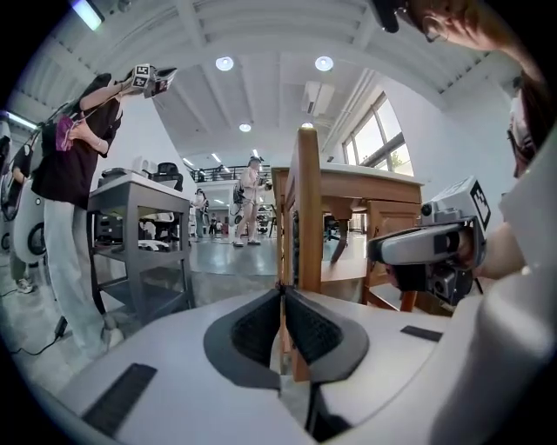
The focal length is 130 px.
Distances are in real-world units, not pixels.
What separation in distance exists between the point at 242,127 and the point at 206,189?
3790mm

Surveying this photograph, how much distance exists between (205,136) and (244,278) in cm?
875.9

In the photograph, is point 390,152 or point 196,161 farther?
point 196,161

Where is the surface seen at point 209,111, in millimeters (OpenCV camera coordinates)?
(-3581, -5684, 4925)

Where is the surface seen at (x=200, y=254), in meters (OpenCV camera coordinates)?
(-0.880, 0.332, 1.303)

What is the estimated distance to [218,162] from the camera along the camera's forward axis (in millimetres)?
7226

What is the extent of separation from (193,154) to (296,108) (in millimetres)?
6380

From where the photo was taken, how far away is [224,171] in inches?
273.91

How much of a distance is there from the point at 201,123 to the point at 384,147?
8.364 m

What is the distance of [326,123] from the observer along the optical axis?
197.21 inches

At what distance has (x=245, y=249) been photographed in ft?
5.722

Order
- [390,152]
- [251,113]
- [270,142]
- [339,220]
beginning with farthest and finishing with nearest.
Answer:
[270,142] → [251,113] → [390,152] → [339,220]

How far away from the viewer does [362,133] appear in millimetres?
4041

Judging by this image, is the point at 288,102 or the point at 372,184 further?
the point at 288,102

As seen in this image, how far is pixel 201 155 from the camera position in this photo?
22.270 ft

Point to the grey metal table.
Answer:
(140, 192)

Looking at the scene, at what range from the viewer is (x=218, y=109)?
4961 mm

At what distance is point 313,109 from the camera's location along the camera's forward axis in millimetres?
4311
